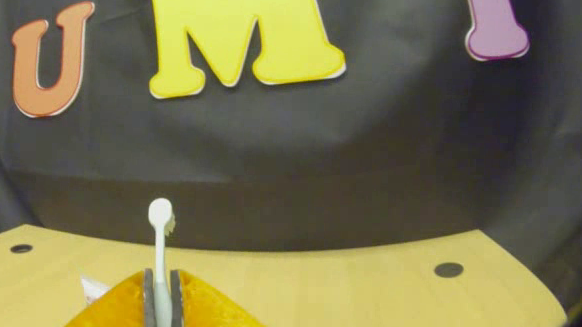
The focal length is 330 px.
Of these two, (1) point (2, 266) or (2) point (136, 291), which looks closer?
(2) point (136, 291)

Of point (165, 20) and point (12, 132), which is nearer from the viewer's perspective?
point (165, 20)

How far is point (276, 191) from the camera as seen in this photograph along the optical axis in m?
0.55

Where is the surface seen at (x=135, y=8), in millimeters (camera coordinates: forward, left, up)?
(540, 302, 371)

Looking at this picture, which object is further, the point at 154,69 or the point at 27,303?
the point at 154,69

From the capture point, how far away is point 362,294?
1.474 feet

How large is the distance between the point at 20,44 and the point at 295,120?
2.669 ft

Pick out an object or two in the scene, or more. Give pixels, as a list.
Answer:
- toothbrush (160,259)

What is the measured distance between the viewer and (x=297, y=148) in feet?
1.71

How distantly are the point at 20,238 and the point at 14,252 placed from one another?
0.327 feet

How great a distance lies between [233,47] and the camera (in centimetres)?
51.5

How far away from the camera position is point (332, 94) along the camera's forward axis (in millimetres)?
501

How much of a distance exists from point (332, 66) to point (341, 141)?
0.13 meters

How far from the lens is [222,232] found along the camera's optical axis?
58.0 centimetres

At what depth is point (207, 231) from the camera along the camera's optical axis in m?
0.58

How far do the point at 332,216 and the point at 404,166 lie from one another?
0.15 metres

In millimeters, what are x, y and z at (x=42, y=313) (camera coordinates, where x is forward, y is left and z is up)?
(315, 322, -270)

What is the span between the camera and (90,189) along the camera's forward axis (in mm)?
576
